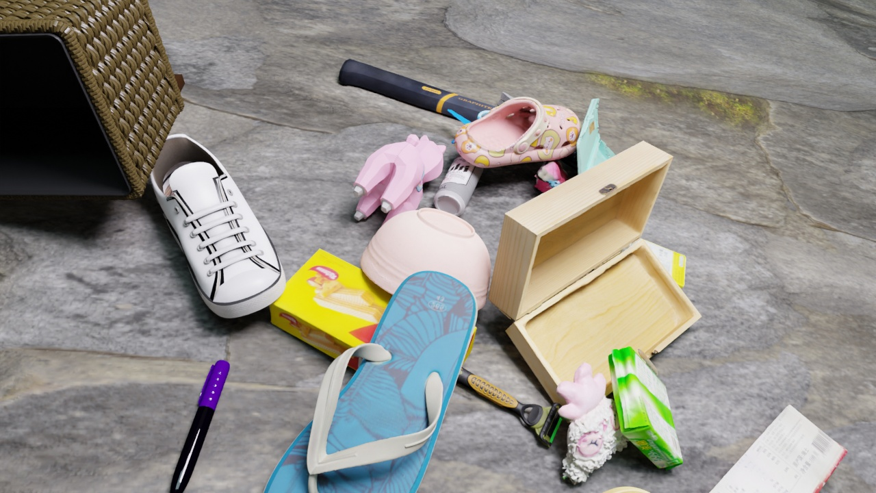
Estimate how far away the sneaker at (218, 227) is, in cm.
66.2
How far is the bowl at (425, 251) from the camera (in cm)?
69.7
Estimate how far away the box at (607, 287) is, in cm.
72.3
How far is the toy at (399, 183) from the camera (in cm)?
79.1
